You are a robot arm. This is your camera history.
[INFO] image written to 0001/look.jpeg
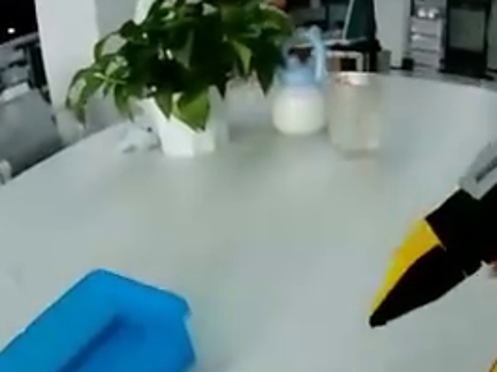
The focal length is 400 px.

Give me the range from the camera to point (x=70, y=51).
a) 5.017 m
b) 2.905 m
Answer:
b) 2.905 m
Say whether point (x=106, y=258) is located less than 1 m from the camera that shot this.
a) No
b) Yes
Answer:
b) Yes
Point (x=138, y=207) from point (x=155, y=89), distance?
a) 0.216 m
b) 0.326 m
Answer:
a) 0.216 m
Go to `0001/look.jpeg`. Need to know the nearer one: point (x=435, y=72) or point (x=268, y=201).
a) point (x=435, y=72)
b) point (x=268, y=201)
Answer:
b) point (x=268, y=201)
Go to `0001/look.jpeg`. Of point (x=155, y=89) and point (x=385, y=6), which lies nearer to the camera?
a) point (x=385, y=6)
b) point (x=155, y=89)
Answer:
b) point (x=155, y=89)
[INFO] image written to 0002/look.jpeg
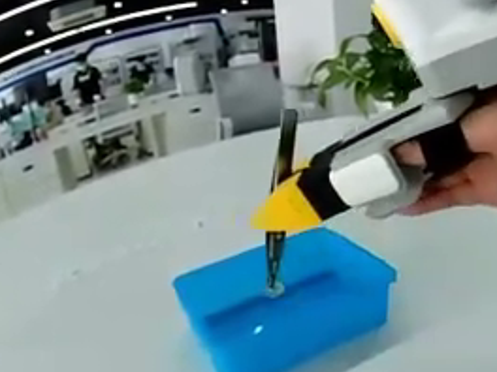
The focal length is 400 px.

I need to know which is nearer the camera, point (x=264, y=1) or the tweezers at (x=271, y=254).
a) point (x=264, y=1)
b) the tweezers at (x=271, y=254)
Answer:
b) the tweezers at (x=271, y=254)
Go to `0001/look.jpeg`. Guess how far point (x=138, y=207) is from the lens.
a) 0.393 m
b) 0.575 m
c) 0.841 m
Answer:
b) 0.575 m
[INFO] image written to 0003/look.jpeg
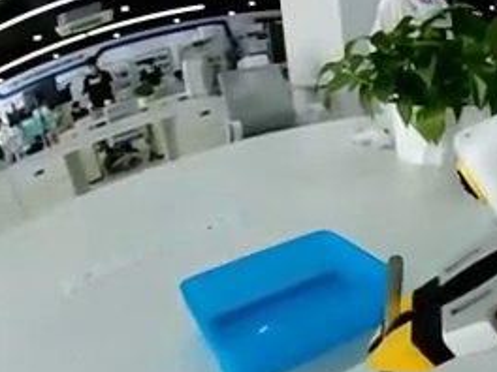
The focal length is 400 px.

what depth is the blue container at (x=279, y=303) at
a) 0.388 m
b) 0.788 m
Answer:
a) 0.388 m
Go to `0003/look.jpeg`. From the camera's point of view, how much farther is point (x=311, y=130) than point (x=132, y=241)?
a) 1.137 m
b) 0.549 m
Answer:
b) 0.549 m
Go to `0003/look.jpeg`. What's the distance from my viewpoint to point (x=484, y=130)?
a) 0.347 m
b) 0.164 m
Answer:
b) 0.164 m
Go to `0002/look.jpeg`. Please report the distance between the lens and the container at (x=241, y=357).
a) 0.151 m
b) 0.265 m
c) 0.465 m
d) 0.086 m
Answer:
b) 0.265 m
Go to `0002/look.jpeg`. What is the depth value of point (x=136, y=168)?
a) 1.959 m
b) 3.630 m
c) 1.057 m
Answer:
c) 1.057 m
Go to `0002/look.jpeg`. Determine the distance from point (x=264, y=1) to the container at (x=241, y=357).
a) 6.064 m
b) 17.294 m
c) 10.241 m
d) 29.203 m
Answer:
a) 6.064 m
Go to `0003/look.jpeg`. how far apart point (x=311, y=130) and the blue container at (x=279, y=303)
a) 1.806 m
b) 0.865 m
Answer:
b) 0.865 m
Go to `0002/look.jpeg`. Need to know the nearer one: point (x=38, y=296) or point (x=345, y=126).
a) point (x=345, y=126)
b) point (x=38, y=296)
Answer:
b) point (x=38, y=296)
